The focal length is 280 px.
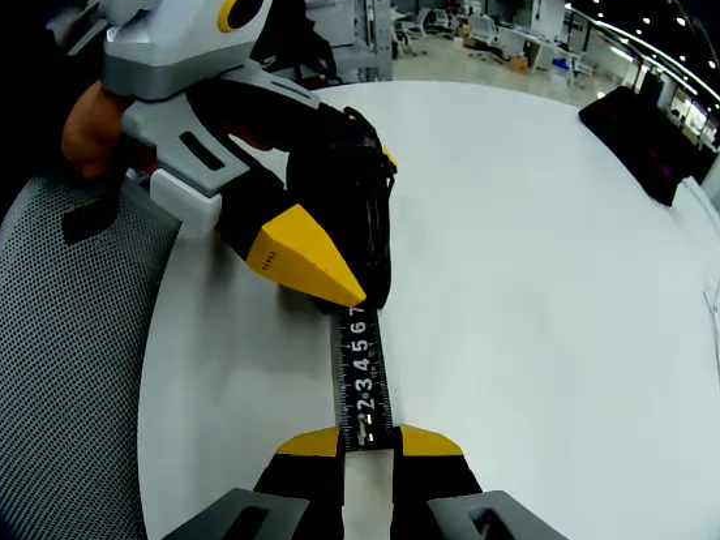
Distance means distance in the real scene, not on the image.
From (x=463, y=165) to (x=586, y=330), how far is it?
0.546ft

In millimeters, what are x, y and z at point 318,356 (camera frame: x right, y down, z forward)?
(-22, 47, 143)

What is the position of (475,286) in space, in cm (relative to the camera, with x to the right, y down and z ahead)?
(6.9, 0.9, 15.6)

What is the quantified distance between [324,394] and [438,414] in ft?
0.19

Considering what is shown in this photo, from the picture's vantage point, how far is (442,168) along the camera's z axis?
0.712 ft

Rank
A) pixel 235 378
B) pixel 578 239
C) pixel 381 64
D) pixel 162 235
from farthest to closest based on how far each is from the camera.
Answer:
1. pixel 381 64
2. pixel 162 235
3. pixel 578 239
4. pixel 235 378

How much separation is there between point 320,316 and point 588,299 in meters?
0.18

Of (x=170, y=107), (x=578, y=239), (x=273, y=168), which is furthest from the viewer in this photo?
(x=273, y=168)

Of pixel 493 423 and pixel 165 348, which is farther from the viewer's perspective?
pixel 165 348

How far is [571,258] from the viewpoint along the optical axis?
158 mm

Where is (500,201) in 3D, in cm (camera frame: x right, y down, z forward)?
(10.8, -5.5, 19.1)

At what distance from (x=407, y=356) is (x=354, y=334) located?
35mm

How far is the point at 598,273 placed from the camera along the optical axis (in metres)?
0.15

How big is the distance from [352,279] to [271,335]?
0.235 ft

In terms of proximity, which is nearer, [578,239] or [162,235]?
[578,239]

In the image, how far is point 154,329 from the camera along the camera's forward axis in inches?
6.31

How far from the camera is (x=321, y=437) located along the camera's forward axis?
0.09 meters

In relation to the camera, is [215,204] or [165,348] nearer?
[215,204]

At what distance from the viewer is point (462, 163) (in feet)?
0.72

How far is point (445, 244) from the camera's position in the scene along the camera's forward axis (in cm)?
17.5

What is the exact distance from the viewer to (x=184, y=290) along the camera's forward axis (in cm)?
17.6

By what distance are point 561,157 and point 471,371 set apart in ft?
0.86

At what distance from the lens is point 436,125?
266 millimetres
